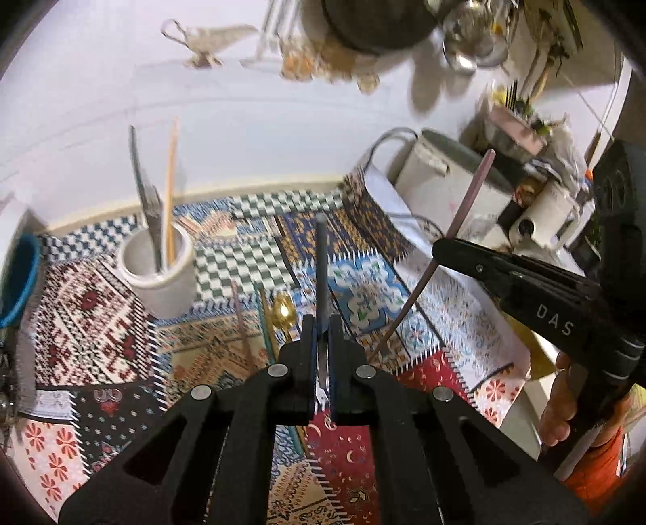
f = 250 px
Input: Where in the image do you see a mauve chopstick, and how far from the camera (in centimetres)?
Output: (464, 210), 15.6 cm
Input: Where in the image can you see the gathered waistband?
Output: No gathered waistband in view, so I can't say.
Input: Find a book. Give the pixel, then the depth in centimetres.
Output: I can't find the book in this picture.
Input: What's the range from the camera to the spot at (291, 309)? Answer in centimetres.
Output: 30.9 cm
